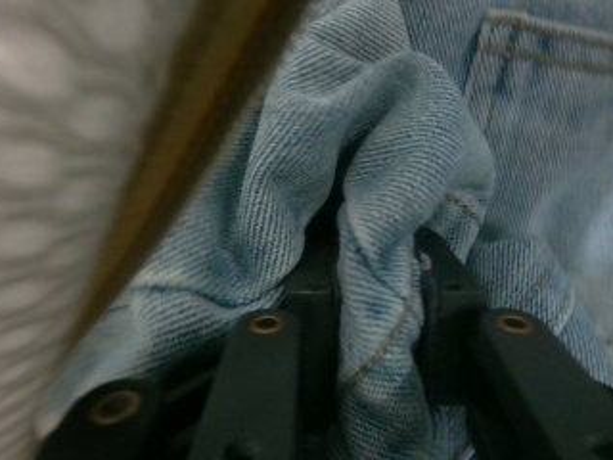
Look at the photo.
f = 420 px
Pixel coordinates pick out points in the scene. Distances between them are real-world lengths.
1. What is the distance between the spot at pixel x=445, y=284 and the spot at pixel x=328, y=319, measured point to point?
2.3 centimetres
2. Which is farther away in this picture, the spot at pixel x=575, y=69 or the spot at pixel x=328, y=248?
the spot at pixel x=575, y=69
3. Depth reading at the spot at pixel x=328, y=319?
7.9 centimetres
4. Would the spot at pixel x=320, y=146 be more than 10 centimetres from the camera in this shot? Write 1 for yes and 0 for no.
0
5. What's the 3D distance the spot at pixel x=225, y=405 to the spot at pixel x=320, y=146?
5.2 centimetres
6. Can you tell if the spot at pixel x=278, y=340 is more than 10 centimetres away from the camera? Write 1 for yes and 0 for no.
0
